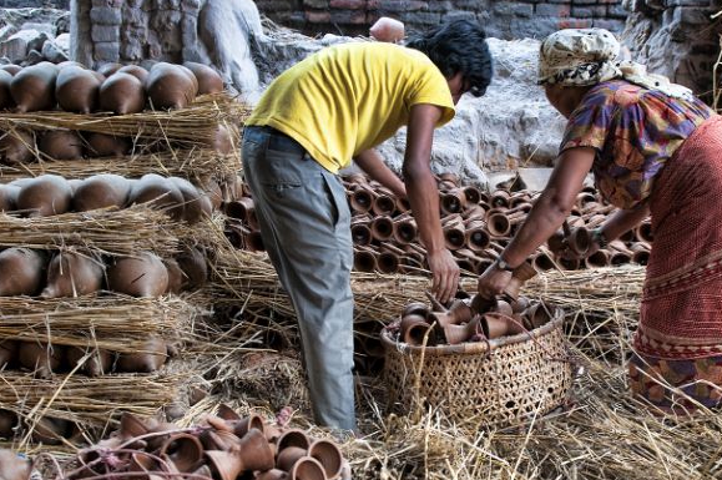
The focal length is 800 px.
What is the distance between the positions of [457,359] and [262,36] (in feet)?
11.6

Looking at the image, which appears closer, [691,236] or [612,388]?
[691,236]

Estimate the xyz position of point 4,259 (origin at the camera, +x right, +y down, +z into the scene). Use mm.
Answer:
(-1320, 78, 3122)

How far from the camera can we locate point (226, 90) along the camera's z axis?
4.53m

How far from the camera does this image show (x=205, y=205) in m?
3.66

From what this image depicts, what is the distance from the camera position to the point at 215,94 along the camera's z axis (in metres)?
3.96

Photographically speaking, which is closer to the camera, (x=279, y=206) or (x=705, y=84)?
(x=279, y=206)

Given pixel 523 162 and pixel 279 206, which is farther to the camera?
pixel 523 162

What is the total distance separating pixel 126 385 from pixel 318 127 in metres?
1.22

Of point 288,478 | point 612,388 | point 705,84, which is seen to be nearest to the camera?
point 288,478

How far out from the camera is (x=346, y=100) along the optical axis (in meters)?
2.95

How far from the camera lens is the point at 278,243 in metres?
3.00

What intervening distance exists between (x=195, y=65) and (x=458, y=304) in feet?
6.47

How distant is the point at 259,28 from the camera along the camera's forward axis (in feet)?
18.7

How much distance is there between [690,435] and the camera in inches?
98.5

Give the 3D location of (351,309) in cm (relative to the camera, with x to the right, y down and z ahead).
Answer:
(-3, 26, 304)

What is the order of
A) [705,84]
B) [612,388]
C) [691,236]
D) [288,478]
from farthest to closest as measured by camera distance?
[705,84], [612,388], [691,236], [288,478]

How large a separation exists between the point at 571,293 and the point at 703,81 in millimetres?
2181

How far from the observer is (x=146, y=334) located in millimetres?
3126

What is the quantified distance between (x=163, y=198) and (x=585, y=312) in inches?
75.1

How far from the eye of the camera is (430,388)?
285 centimetres

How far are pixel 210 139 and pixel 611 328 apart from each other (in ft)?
6.74

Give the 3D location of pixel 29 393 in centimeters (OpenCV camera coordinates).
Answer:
(-122, 57, 308)
